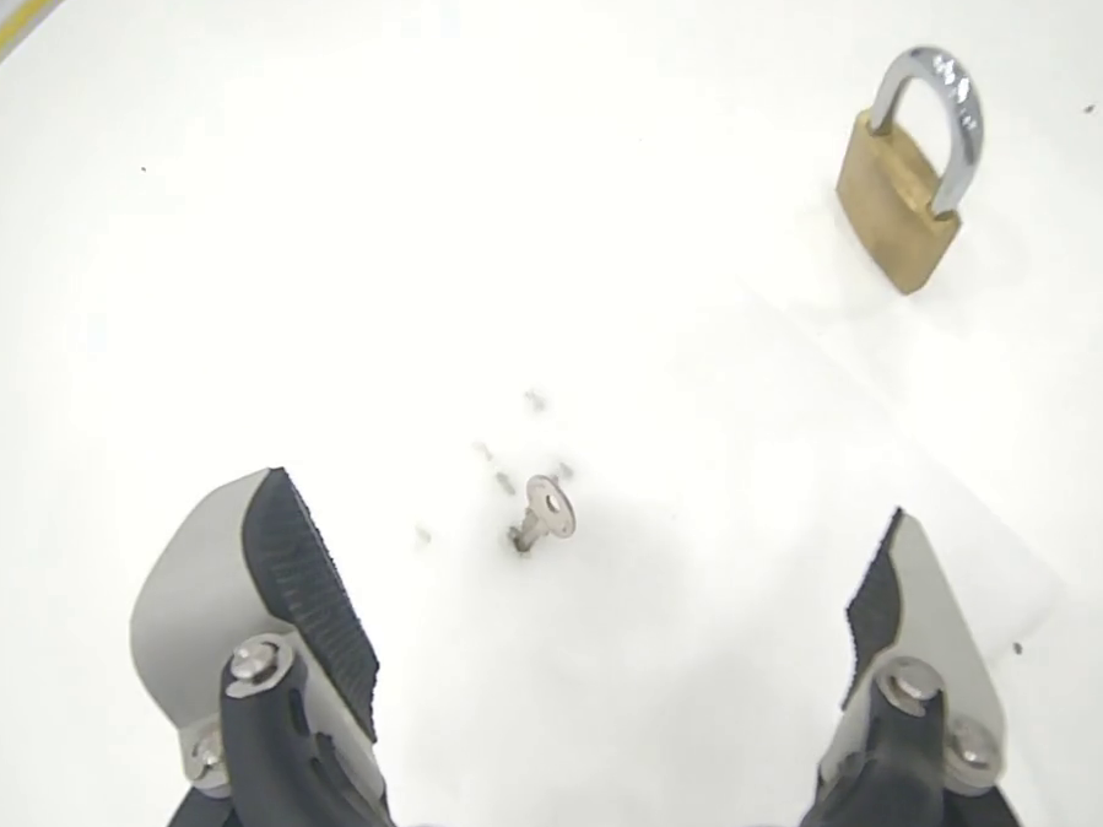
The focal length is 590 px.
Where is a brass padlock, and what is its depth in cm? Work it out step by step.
Location: (904, 217)
Edge pixels: (880, 267), (942, 51)
Apparent span = √((942 − 880)² + (267 − 51)²) = 225 px
True span ≈ 6.0 cm
Depth = focal length × true span ÷ apparent span = 590 × 6.0 ÷ 225 = 15.7 cm
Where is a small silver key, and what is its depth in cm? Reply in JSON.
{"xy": [550, 514], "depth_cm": 18.5}
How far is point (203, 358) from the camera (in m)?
0.220
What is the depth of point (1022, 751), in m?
0.154
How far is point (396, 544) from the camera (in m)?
0.194
